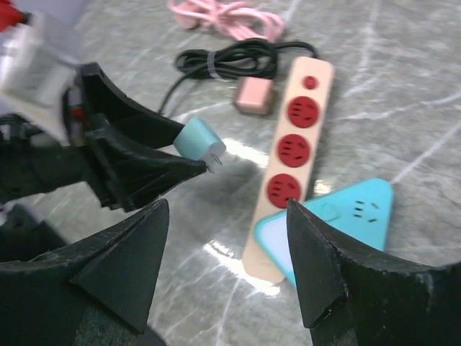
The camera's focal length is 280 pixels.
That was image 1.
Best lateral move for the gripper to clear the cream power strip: left.
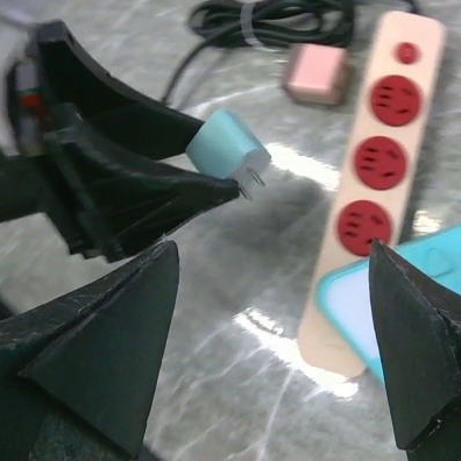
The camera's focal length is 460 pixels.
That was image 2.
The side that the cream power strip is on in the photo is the right.
